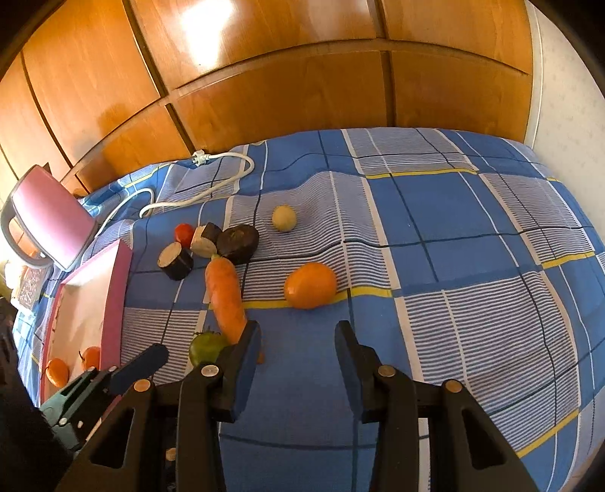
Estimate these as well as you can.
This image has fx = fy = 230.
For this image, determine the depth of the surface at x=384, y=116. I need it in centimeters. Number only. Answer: 33.5
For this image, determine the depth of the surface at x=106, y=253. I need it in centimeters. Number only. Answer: 25.5
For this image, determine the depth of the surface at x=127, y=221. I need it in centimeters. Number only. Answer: 29.7
